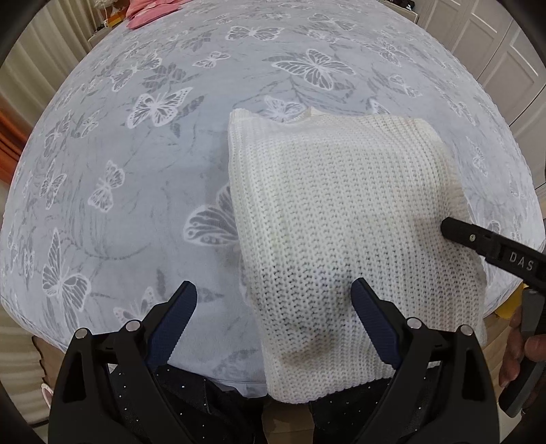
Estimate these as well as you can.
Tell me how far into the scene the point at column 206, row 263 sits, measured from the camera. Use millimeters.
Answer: 191 mm.
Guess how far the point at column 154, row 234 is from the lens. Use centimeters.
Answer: 19.9 cm.
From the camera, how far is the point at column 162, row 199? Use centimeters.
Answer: 21.1 cm.
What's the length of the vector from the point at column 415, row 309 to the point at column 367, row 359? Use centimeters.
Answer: 5.3 cm.
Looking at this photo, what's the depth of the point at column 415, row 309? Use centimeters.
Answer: 12.5 cm.
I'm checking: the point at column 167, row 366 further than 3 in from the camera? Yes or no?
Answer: Yes.
